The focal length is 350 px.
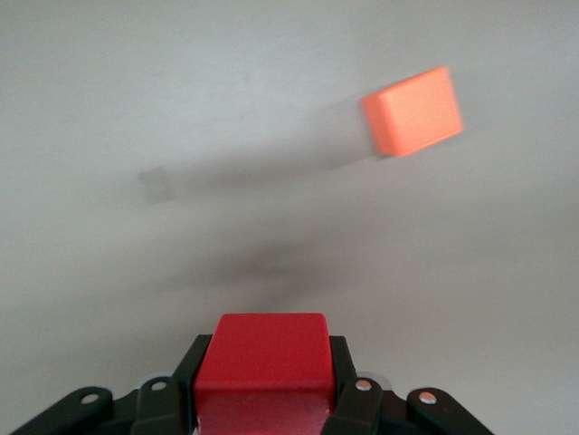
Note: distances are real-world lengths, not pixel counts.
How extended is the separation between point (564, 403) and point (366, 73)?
0.429 m

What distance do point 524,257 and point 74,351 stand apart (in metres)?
0.441

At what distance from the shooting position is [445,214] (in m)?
0.327

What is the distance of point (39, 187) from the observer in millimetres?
282

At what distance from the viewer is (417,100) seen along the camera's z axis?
251 millimetres

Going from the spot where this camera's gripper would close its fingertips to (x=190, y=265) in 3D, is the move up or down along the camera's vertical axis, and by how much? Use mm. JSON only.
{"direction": "up", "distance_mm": 23}

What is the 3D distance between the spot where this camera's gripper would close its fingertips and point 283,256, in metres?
0.158

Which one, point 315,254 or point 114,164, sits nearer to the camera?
point 114,164

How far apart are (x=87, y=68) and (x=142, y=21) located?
0.181 ft

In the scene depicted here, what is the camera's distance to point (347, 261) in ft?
1.074

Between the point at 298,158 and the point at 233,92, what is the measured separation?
0.244 feet

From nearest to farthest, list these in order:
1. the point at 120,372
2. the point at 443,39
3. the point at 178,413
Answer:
the point at 178,413
the point at 443,39
the point at 120,372

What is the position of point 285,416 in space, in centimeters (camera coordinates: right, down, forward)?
(-0.2, 7.0, 12.6)

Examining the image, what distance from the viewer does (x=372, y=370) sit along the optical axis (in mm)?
360

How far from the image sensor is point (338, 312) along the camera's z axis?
34.0 centimetres

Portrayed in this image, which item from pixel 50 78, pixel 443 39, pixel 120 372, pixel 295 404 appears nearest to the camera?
pixel 295 404

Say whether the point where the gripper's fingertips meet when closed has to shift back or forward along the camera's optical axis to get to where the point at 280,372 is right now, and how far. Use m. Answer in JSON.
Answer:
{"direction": "back", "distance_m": 0.035}

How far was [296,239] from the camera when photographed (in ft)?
1.039

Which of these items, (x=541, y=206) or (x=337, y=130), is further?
(x=541, y=206)

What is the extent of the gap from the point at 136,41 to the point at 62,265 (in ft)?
0.637

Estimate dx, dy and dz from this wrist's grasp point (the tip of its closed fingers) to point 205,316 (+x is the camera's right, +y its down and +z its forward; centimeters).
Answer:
(-7.0, 2.6, 16.1)

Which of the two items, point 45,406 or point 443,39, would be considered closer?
point 443,39

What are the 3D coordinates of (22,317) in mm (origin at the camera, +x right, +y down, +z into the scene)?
(-238, 85, 306)

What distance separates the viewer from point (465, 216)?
0.330 metres

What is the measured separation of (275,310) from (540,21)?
1.115 ft

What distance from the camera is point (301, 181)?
30.4 centimetres

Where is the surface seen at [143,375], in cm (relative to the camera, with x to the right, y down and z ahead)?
(-14.3, 14.7, 33.3)
